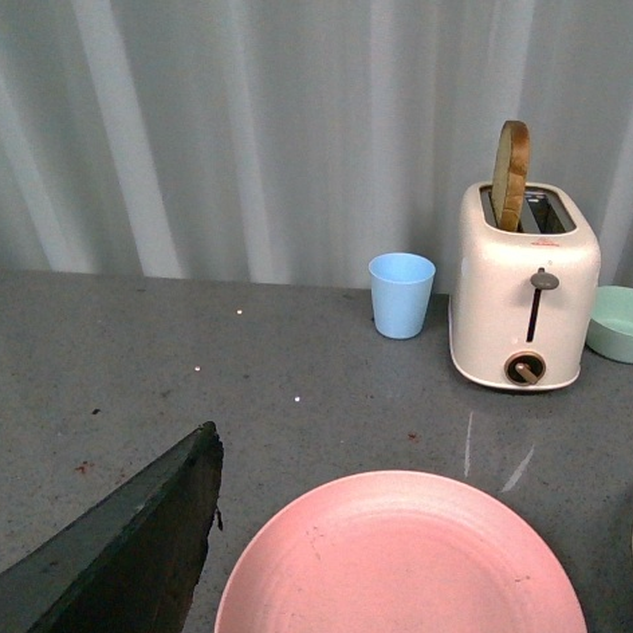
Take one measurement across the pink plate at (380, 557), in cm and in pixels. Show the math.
Physical size ≈ 21.0 cm
Opposite edges: (240, 557), (554, 557)
Size in pixels = 554 - 240 = 314 px
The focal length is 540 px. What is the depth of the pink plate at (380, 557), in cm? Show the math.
Distance = focal length · physical size / size in pixels = 540 · 21.0 / 314 = 36.1 cm
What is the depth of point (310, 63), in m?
0.60
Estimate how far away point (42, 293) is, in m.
0.70
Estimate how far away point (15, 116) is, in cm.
62.2
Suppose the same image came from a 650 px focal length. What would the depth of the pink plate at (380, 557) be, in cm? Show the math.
Distance = focal length · physical size / size in pixels = 650 · 21.0 / 314 = 43.5 cm
